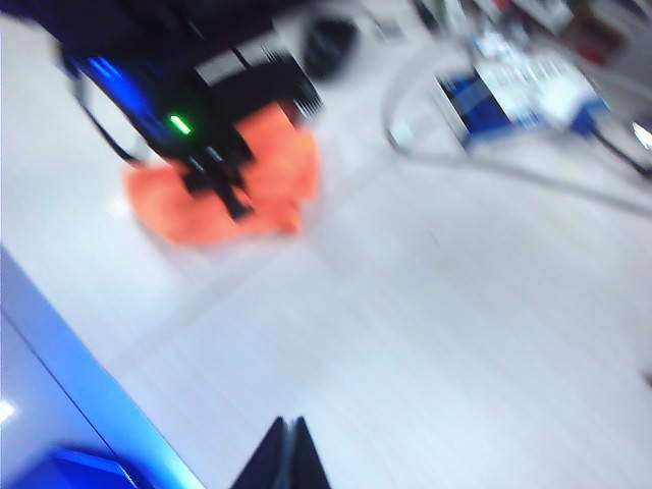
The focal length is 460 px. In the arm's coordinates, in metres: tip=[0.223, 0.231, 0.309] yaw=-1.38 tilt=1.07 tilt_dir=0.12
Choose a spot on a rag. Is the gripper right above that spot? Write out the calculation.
Rag: pixel (281, 168)
Going straight down, the gripper lands at: (269, 483)
Gap right in the picture: about -0.012 m (measured parallel to the ground, though from here the point appears right of the landing spot)
Gap up in the picture: about 0.237 m
Picture right, in the arm's axes = (cos(yaw), sin(yaw)) = (cos(-1.38), sin(-1.38)) = (0.190, -0.982)
Picture up, in the arm's axes = (-sin(yaw), cos(yaw)) = (0.982, 0.190)
Move = gap right * picture right + gap up * picture up = -0.012 * (0.190, -0.982) + 0.237 * (0.982, 0.190) = (0.230, 0.057) m
Target = tip + move = (0.223, 0.231) + (0.230, 0.057) = (0.453, 0.288) m
Length of the move = sqrt(0.230^2 + 0.057^2) = 0.237 m
Lined up (within 0.02 m)? 0.237 >= 0.02, so no
